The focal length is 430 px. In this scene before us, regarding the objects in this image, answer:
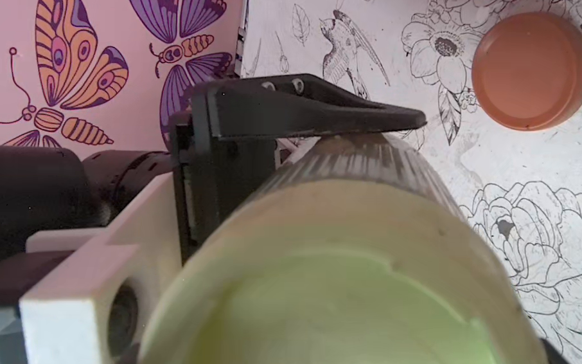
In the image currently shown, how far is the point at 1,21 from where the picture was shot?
527 mm

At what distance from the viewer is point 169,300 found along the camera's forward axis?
78mm

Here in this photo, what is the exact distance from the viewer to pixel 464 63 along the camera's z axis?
0.354 metres

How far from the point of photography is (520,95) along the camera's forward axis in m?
0.303

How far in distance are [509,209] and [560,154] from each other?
0.063 meters

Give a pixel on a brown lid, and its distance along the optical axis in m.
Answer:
(530, 71), 0.293 m

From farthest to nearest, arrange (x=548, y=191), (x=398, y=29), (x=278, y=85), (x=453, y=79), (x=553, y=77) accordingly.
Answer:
1. (x=398, y=29)
2. (x=453, y=79)
3. (x=548, y=191)
4. (x=553, y=77)
5. (x=278, y=85)

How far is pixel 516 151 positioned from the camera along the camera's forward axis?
334mm

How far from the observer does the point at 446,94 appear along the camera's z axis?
37.4 centimetres

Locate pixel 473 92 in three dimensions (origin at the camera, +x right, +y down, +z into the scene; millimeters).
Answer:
(158, -73, 353)

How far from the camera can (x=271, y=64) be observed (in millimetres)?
583

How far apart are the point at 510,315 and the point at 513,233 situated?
32.1 cm

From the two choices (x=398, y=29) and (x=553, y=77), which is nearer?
(x=553, y=77)

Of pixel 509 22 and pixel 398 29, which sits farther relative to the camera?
pixel 398 29

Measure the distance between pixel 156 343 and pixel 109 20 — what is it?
60.3cm

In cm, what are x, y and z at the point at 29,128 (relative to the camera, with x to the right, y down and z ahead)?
(-34.2, -7.1, 61.1)

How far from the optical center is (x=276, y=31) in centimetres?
55.8

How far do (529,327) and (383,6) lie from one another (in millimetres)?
388
